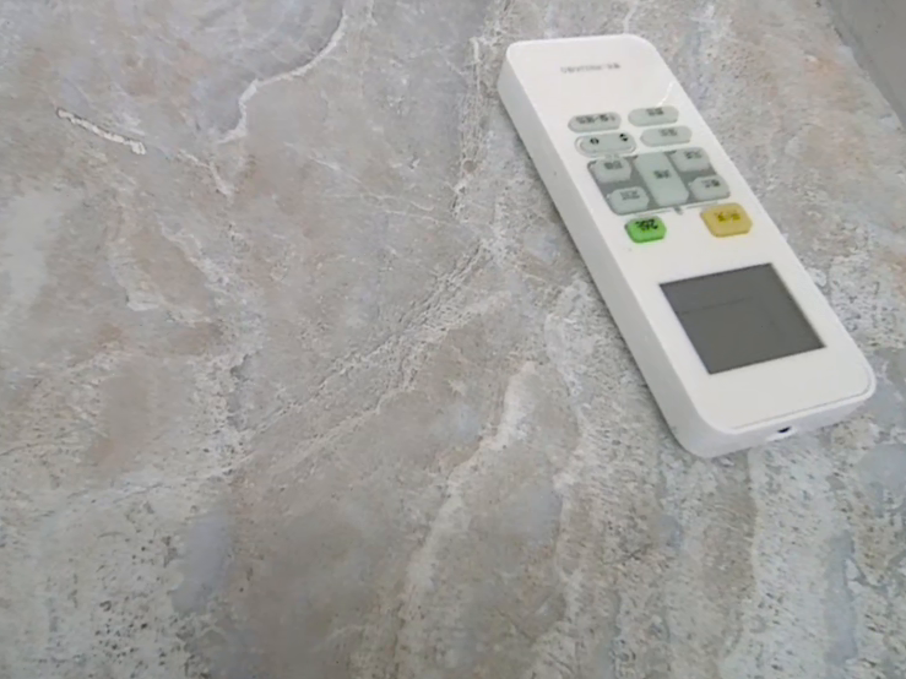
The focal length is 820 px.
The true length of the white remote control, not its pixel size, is 13.4cm.
